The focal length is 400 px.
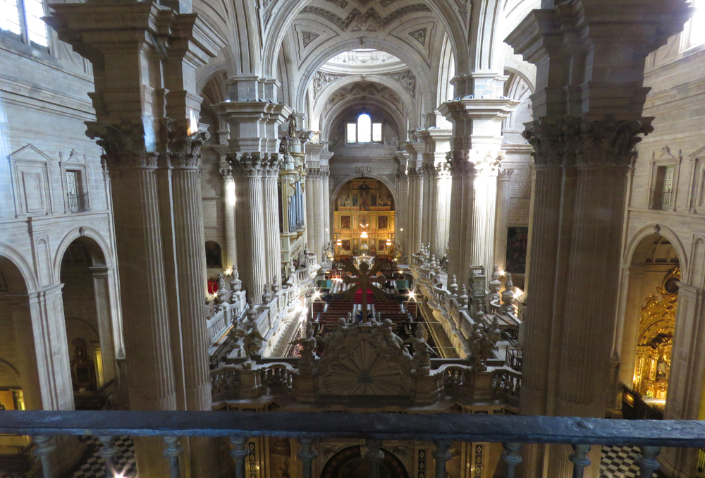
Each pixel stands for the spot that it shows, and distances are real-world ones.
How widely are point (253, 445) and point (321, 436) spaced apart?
647cm

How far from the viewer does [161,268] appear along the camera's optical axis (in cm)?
515

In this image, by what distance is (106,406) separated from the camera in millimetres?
10312

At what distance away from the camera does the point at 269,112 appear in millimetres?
10836

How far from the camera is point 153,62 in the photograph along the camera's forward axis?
16.0 ft

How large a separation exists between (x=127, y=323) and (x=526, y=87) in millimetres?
18632

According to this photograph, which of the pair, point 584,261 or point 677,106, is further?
point 677,106

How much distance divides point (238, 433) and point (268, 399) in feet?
18.9

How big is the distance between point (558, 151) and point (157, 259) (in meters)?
5.42

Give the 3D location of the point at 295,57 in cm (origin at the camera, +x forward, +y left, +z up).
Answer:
(1580, 230, 725)

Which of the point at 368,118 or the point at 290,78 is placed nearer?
the point at 290,78

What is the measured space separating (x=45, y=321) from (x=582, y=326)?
31.6 ft

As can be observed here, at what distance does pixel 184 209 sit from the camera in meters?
5.36

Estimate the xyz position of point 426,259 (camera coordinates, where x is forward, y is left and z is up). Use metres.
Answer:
(15.86, -2.96, -0.81)

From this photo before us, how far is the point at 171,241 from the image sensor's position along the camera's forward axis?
523 centimetres

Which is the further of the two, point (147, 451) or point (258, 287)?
point (258, 287)

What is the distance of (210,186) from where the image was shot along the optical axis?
787 inches

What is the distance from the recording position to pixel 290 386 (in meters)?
7.04

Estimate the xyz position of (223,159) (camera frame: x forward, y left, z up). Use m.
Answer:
(19.12, 6.22, 3.84)

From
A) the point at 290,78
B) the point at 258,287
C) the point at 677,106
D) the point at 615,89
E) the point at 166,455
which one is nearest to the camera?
the point at 166,455

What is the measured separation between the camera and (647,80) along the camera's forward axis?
31.0ft

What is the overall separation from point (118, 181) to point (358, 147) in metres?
27.0

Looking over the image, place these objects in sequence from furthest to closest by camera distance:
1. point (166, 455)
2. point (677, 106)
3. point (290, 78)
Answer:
1. point (290, 78)
2. point (677, 106)
3. point (166, 455)
